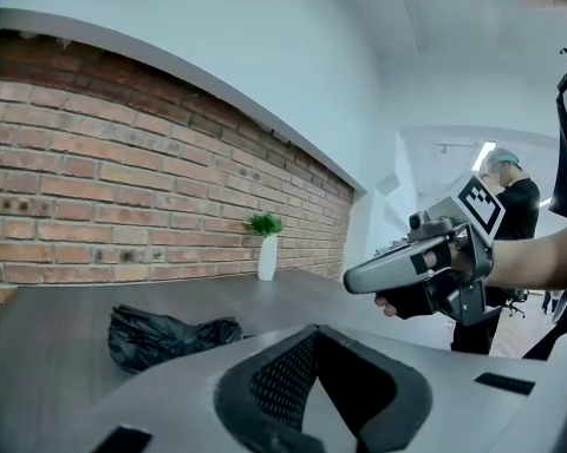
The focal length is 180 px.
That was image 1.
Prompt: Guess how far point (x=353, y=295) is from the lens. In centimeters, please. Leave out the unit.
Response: 70.3

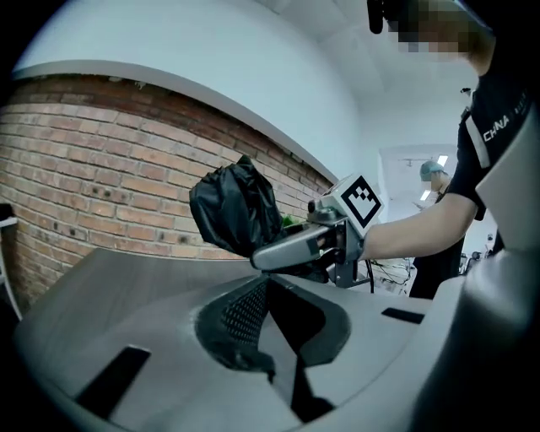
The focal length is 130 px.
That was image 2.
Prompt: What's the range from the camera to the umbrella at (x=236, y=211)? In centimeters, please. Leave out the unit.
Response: 13.7

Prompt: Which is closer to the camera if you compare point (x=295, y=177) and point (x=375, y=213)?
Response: point (x=375, y=213)

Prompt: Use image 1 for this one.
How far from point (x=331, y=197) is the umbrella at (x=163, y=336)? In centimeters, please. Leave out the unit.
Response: 127.0

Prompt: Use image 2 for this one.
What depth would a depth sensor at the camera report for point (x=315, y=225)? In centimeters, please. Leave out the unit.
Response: 16.3

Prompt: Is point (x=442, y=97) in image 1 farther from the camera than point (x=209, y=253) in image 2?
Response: Yes

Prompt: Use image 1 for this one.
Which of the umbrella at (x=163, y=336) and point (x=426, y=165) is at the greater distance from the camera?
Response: point (x=426, y=165)

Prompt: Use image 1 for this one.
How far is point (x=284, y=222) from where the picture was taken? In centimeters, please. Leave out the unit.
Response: 98.5

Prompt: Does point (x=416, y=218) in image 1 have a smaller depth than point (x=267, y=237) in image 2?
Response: No

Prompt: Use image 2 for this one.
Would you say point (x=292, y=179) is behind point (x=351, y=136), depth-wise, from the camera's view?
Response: No

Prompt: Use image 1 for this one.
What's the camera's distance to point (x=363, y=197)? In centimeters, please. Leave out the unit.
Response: 152.1

